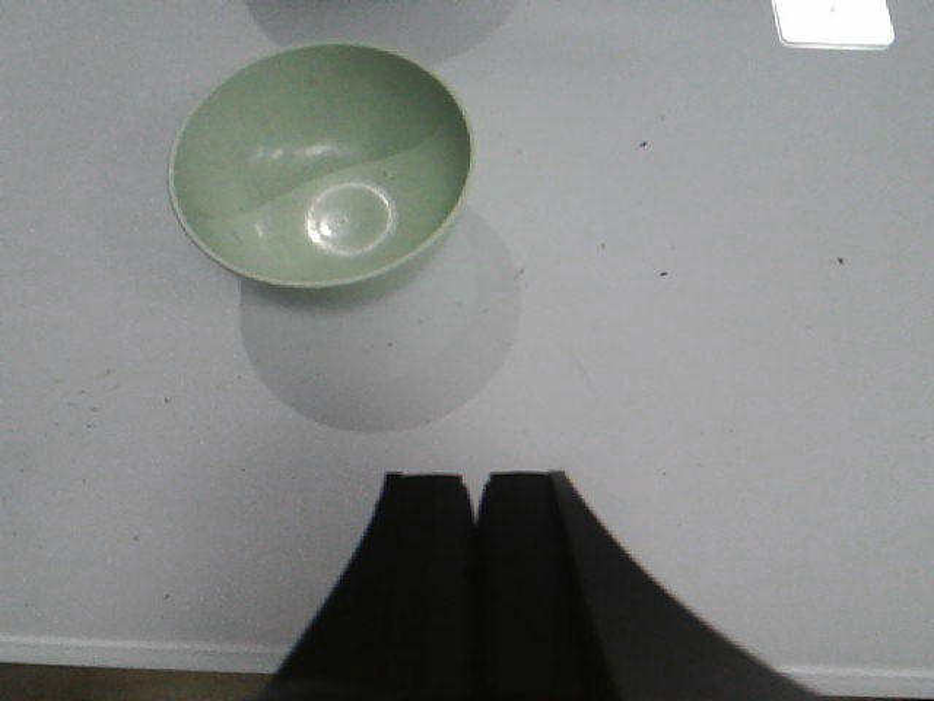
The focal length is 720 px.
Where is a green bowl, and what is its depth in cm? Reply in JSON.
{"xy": [318, 168], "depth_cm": 39.1}
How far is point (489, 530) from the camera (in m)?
0.098
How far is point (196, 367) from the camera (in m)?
0.339
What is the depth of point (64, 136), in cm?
39.6
